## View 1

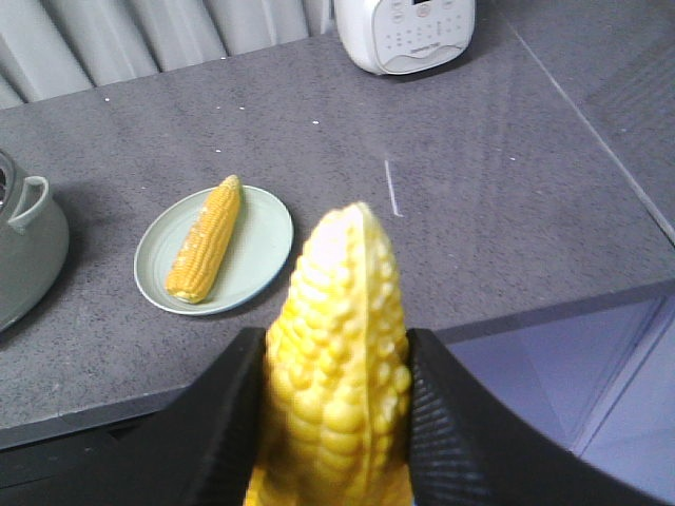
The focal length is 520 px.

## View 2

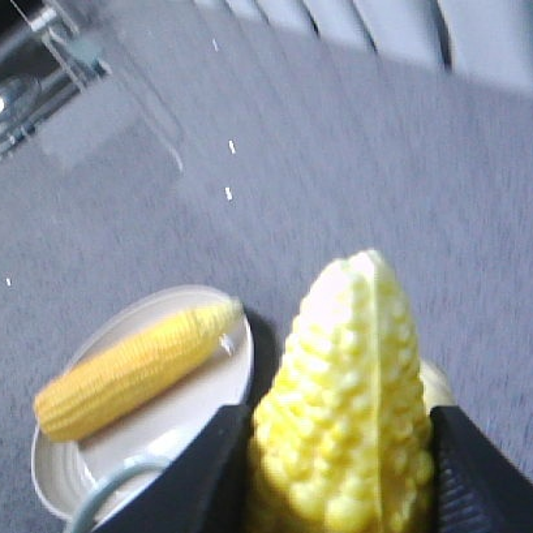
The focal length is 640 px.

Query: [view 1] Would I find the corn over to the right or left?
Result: left
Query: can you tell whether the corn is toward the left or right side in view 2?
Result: left
